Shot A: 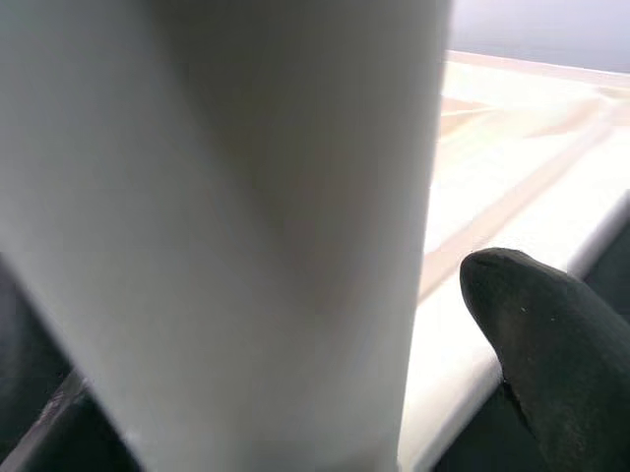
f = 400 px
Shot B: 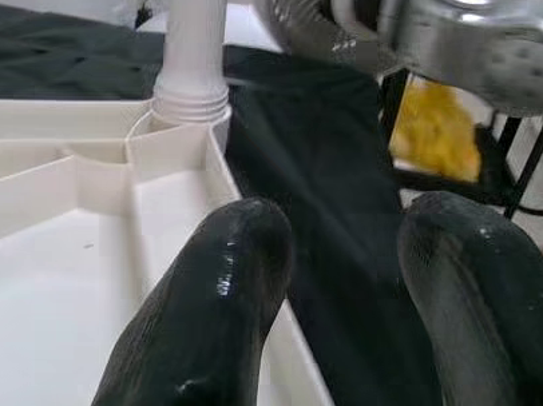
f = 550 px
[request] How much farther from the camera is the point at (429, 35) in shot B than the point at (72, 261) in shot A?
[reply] 22.1 centimetres
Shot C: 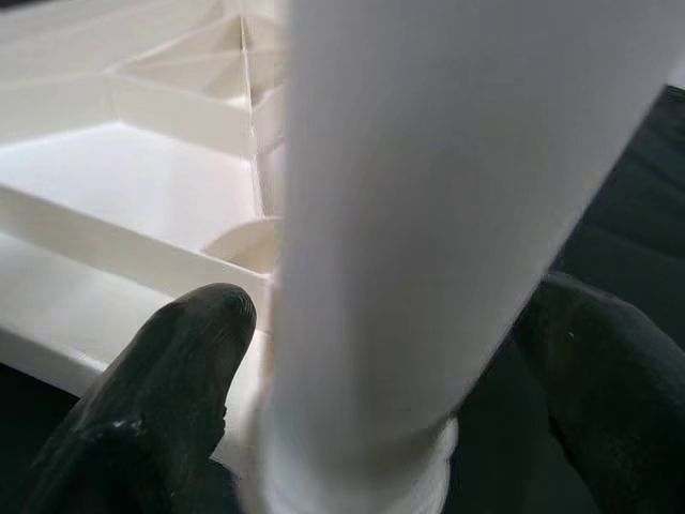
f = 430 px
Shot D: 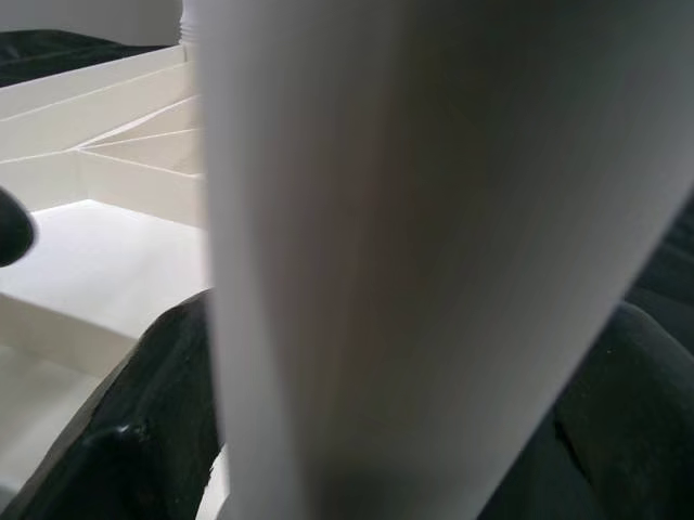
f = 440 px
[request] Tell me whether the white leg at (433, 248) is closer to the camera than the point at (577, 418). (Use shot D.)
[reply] Yep
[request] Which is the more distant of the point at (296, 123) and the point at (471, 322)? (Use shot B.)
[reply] The point at (296, 123)
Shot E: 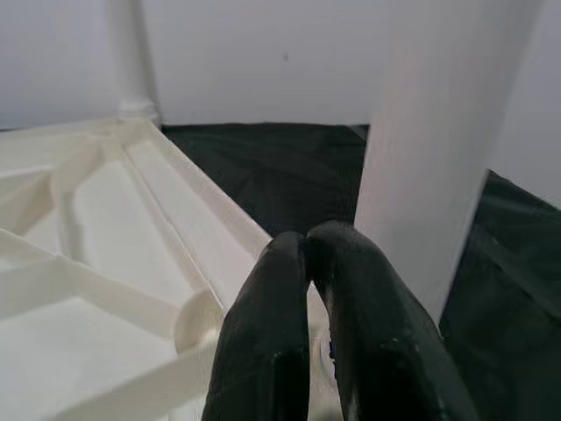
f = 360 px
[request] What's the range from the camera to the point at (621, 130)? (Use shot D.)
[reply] Approximately 4.5 centimetres
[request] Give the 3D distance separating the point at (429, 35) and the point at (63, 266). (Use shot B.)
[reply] Approximately 22.7 centimetres
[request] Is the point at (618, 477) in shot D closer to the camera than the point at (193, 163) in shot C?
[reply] Yep
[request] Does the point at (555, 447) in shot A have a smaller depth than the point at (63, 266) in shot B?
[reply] Yep
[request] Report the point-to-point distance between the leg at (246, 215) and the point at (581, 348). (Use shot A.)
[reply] Approximately 5.7 centimetres
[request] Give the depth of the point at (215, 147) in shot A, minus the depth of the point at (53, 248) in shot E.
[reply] -19.8 centimetres
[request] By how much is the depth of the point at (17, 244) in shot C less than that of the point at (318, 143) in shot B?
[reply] 26.0 centimetres
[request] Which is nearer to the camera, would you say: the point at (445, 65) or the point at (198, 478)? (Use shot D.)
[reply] The point at (445, 65)
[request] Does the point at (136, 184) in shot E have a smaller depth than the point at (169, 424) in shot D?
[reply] Nope
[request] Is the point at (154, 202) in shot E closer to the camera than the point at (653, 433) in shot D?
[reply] Nope
